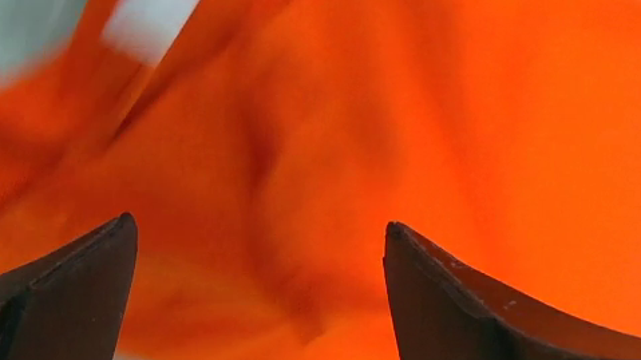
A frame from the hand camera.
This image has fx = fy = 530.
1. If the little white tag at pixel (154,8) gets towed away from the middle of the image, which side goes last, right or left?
right
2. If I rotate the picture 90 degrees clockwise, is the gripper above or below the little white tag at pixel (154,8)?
below
